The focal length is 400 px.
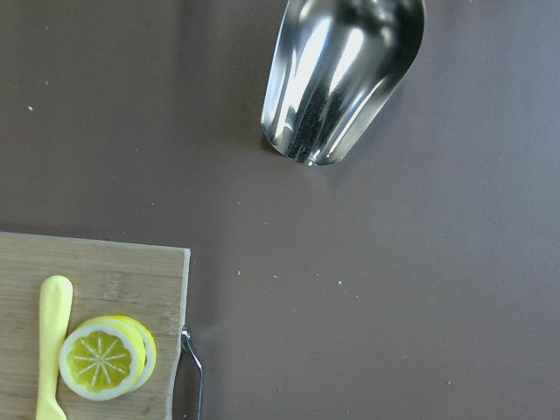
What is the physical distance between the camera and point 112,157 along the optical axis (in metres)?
0.32

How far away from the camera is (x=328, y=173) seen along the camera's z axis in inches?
12.65

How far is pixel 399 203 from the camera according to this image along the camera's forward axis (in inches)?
12.73

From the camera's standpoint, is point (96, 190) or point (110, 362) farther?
point (96, 190)

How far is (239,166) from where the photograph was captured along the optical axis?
12.58 inches

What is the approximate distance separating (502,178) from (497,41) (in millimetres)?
109

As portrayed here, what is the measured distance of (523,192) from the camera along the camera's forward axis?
32.5 centimetres

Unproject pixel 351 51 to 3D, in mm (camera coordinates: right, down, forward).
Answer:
(51, -116, 297)

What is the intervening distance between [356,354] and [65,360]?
219mm

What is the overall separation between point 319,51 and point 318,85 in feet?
0.08

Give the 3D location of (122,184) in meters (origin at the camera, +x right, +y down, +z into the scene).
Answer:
(-0.124, -0.019, 0.318)

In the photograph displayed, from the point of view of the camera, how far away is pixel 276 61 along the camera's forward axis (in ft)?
0.94

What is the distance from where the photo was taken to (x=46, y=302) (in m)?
0.29

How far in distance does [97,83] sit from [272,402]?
287 millimetres

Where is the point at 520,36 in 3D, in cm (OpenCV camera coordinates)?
(19.0, -13.7, 32.1)

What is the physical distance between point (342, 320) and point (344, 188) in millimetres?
106

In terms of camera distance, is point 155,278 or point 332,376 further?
point 332,376

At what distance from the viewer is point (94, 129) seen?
1.036 feet

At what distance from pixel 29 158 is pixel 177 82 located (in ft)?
0.43

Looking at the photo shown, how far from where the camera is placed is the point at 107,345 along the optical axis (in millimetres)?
293

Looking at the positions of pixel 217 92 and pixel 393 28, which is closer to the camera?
pixel 393 28
